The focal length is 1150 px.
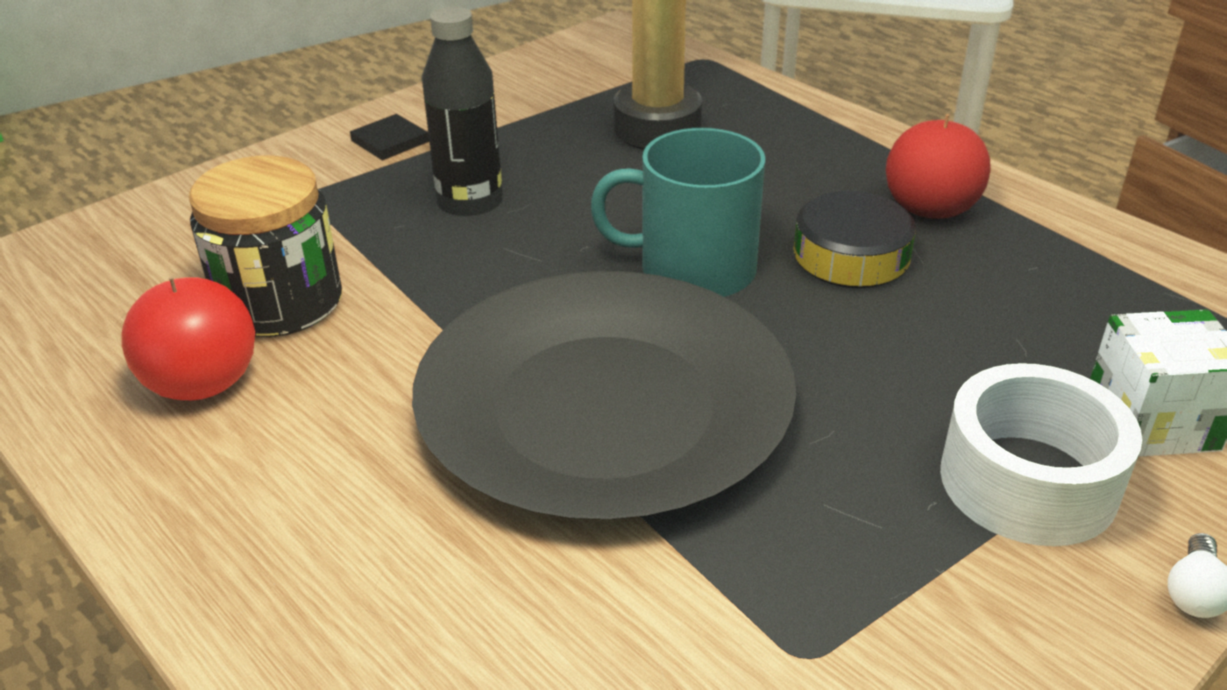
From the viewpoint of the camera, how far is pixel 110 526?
648 mm

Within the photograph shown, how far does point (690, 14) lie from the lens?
312.6 cm

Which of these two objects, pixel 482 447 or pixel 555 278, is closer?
pixel 482 447

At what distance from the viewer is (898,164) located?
34.06 inches

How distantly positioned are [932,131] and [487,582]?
485mm

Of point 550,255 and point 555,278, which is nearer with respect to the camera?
point 555,278

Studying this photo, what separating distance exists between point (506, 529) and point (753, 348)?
205 mm

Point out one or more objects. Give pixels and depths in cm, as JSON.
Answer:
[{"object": "jar", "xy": [267, 241], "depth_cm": 73.5}, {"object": "box", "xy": [1168, 377], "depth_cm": 64.4}]

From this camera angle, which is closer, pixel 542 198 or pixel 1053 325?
pixel 1053 325

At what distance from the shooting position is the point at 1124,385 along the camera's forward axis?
2.211 ft

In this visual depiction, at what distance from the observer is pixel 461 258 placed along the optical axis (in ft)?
2.81

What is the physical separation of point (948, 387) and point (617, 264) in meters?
0.26

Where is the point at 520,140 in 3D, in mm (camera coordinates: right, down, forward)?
(-81, -178, 1003)

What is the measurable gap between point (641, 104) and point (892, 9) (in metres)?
1.18

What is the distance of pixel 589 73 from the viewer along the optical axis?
1110 millimetres

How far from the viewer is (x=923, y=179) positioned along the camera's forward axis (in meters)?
0.85

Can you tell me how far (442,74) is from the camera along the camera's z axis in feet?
2.75

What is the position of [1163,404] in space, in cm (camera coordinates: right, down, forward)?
(31.4, 3.4, 65.7)
